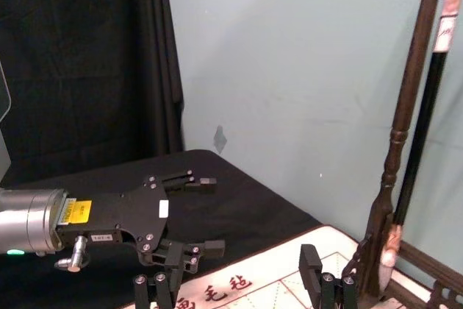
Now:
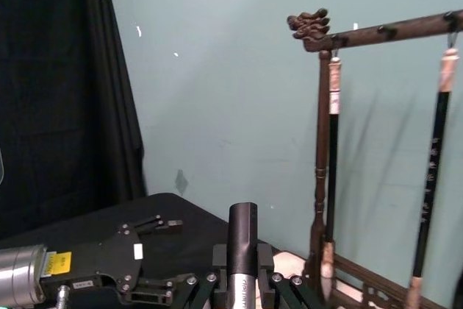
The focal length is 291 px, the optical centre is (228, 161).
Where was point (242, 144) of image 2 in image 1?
[292, 100]
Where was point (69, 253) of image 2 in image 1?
[89, 202]
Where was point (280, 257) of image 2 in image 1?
[323, 233]
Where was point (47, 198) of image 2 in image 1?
[87, 144]
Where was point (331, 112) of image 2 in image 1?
[437, 48]
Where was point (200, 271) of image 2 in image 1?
[232, 235]
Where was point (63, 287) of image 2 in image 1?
[81, 238]
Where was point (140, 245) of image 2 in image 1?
[167, 202]
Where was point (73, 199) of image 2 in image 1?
[112, 148]
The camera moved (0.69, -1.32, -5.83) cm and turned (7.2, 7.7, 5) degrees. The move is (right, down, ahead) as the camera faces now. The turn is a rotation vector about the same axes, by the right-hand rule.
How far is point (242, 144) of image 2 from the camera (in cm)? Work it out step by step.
In image 1: (292, 100)
Lens distortion: small
With the camera's turn undone = (292, 100) rotated by (-7.2, -7.7, -5) degrees = (247, 135)
Disparity in y = 135 − 144 = -9 px, too small to triangulate
Depth by eye ≈ 57.1 cm
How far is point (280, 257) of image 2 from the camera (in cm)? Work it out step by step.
In image 1: (323, 233)
Lens distortion: small
With the camera's turn undone = (323, 233) rotated by (-7.2, -7.7, -5) degrees = (291, 263)
Disparity in x = 291 − 280 = 11 px
Pixels from centre = 291 − 228 = 63 px
Depth = (focal length × move right − pixels from centre × move ahead) ÷ disparity = (291 × 0.69 − 63 × (-5.83)) ÷ 11 = (200.79 − (-367.29)) ÷ 11 = 568.08 ÷ 11 = 51.6 cm
